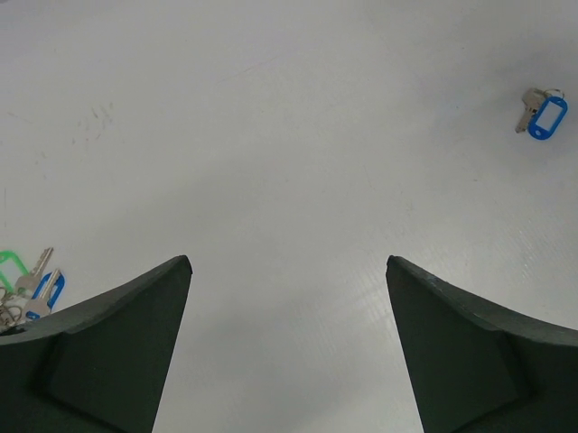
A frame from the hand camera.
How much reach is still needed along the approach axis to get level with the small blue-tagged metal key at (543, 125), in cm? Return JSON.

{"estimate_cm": 20.3}

